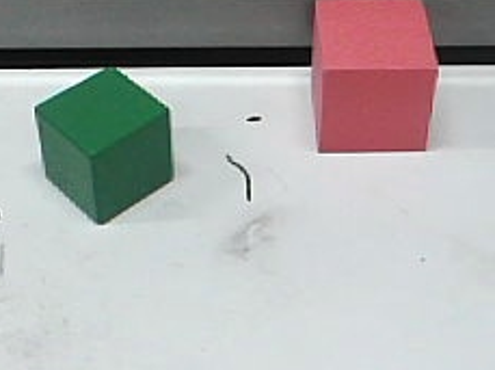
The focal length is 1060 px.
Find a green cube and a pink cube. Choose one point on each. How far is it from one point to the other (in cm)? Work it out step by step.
Green cube: at (104, 130), depth: about 51.0 cm
Pink cube: at (375, 44), depth: about 55.2 cm
Difference across the image: about 13.9 cm
Depth difference = 55.2 - 51.0 = 4.2 cm
Straight-line distance = sqrt(difference across the image^2 + depth difference^2) = sqrt(13.9^2 + 4.2^2) = 14.5 cm
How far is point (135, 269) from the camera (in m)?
0.506
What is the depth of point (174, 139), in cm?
57.7
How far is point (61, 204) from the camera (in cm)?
53.7
